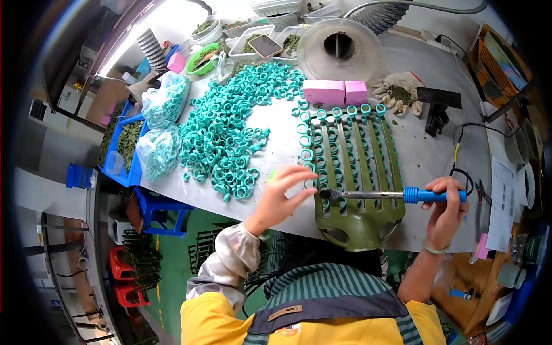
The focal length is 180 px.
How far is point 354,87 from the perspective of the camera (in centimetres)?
37.3

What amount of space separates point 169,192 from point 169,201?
804 millimetres

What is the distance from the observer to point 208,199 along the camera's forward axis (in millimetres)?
514

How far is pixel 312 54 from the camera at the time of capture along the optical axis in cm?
39.8

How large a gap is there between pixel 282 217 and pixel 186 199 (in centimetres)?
39.5

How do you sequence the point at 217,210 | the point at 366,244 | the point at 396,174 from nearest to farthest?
the point at 366,244 < the point at 396,174 < the point at 217,210

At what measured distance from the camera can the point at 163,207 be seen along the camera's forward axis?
4.037 ft

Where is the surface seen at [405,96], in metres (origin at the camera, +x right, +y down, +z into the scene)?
(0.359, -0.249, 0.390)

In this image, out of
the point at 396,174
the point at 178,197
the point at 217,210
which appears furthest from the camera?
the point at 178,197

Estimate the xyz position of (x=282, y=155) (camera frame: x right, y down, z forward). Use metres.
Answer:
(-0.006, -0.067, 0.466)

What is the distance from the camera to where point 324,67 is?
1.402 feet

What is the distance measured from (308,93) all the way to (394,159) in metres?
0.277

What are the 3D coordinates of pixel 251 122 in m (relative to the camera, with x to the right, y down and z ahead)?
(-0.100, -0.180, 0.518)

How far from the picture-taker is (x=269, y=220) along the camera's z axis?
1.079 feet

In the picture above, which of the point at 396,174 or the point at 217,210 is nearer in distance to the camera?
the point at 396,174

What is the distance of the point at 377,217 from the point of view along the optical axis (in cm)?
32.7

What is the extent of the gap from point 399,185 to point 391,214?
0.065 metres

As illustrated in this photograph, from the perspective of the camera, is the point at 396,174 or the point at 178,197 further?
the point at 178,197

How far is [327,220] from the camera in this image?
35.8 centimetres

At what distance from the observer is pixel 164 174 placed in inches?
22.68

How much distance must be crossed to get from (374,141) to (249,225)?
0.329 meters

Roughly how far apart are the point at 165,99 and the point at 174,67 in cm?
39.7
